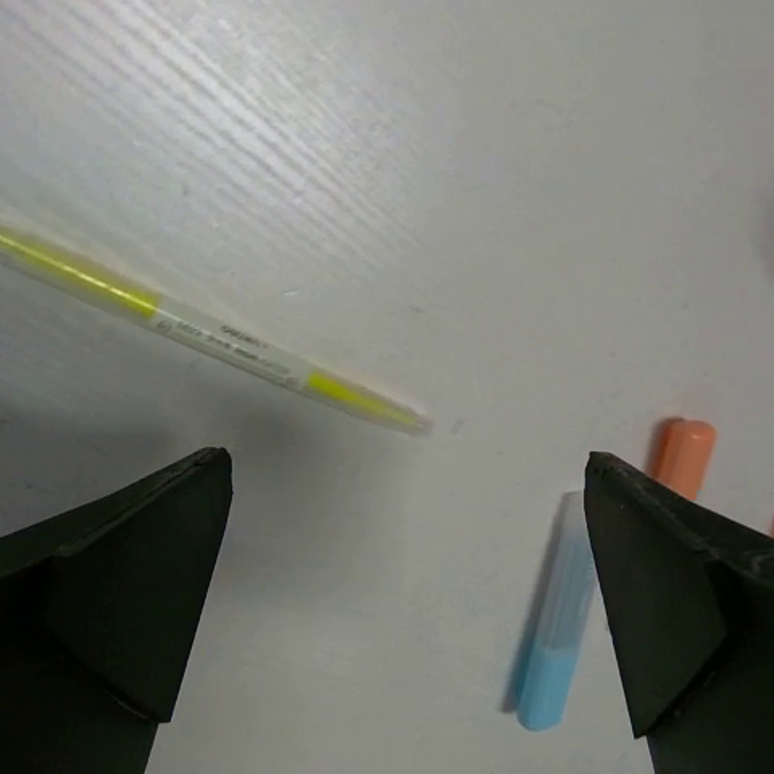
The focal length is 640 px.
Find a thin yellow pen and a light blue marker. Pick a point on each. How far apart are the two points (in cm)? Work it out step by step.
Thin yellow pen: at (181, 320), depth: about 17.9 cm
Light blue marker: at (557, 637), depth: about 28.5 cm
Difference across the image: about 18.4 cm
Depth difference = 28.5 - 17.9 = 10.6 cm
Straight-line distance = sqrt(difference across the image^2 + depth difference^2) = sqrt(18.4^2 + 10.6^2) = 21.2 cm
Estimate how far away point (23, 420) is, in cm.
16.7
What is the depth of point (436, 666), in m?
0.275
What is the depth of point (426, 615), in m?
0.262
